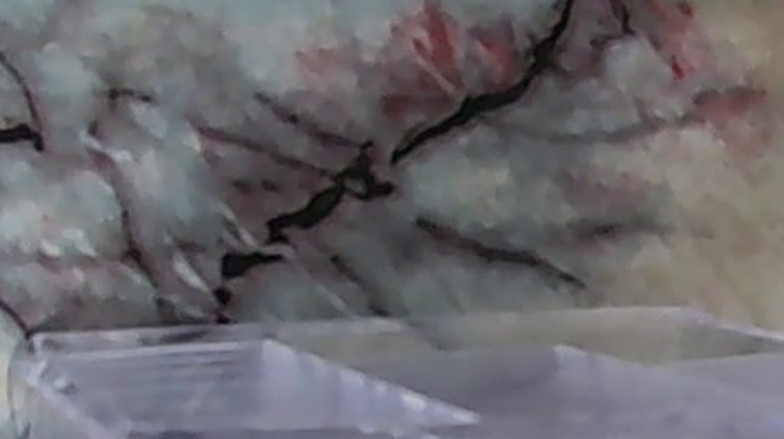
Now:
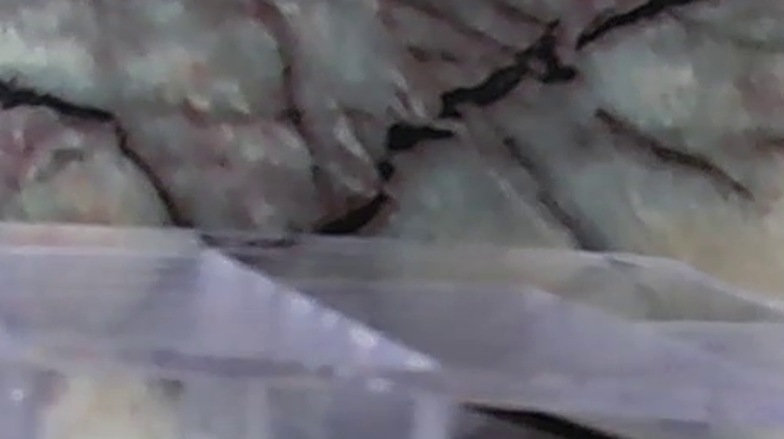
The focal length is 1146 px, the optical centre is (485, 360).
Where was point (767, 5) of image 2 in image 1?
[580, 98]
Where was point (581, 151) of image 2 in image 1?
[405, 261]
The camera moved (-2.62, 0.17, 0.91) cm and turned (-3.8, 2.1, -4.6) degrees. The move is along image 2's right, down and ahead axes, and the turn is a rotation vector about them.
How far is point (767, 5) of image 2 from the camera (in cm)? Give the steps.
Same point in image 1: (580, 98)
Lens distortion: too large to triangulate
Depth ≈ 14.0 cm
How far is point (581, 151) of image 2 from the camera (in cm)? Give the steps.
Same point in image 1: (405, 261)
Lens distortion: small
With the camera's turn undone = (405, 261) rotated by (3.8, -2.1, 4.6) degrees = (373, 176)
Parallax in x = 373 - 581 = -208 px
Pixels from centre = 373 - 485 = -112 px
Depth = (focal length · move right - pixels from centre · move ahead) / parallax = (1146 · (-2.62) - (-112) · 0.91) / (-208) = (-3002.52 - (-101.92)) / (-208) = -2900.6 / (-208) = 13.9 cm
